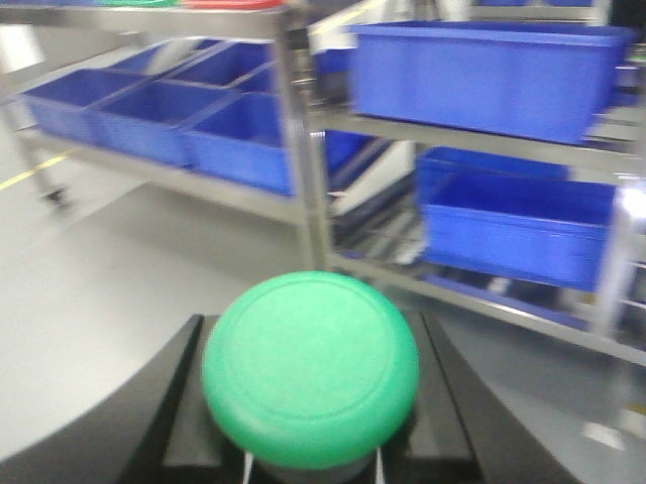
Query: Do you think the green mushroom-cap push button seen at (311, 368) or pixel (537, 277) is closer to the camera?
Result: the green mushroom-cap push button seen at (311, 368)
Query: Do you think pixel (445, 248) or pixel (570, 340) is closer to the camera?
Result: pixel (570, 340)
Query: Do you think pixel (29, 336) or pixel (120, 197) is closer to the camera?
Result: pixel (29, 336)
